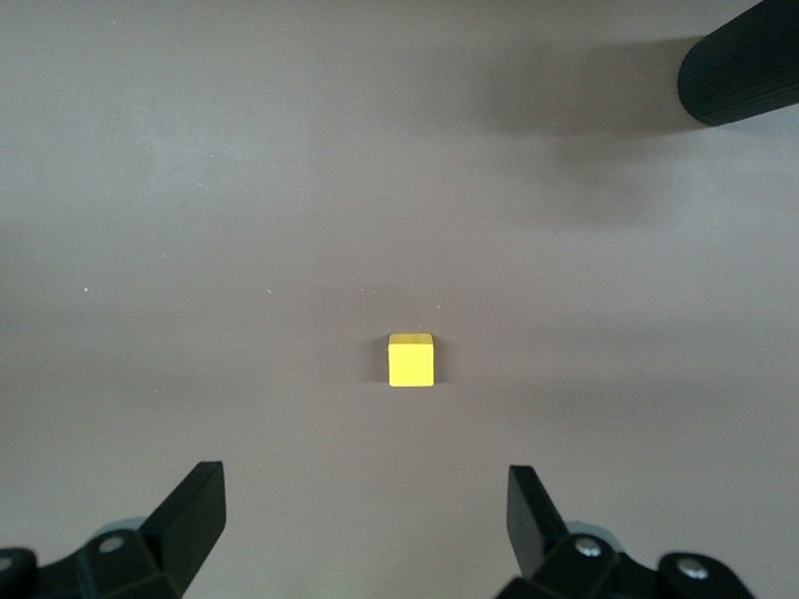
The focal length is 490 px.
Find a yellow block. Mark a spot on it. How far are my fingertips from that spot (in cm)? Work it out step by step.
Where the fingertips would meet: pixel (370, 477), depth ≈ 16.4 cm
Yellow block: pixel (411, 360), depth ≈ 52.9 cm
Ahead = object depth - fingertip depth = 52.9 - 16.4 = 36.5 cm
Right of the fingertips ≈ 2.0 cm
Down from the fingertips ≈ 0.4 cm
Straight-line distance = √(ahead² + right² + down²) = √(36.5² + 2.0² + 0.4²) = 36.6 cm
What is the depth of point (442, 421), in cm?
59.7
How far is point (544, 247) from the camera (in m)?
0.555
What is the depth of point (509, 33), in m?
0.514
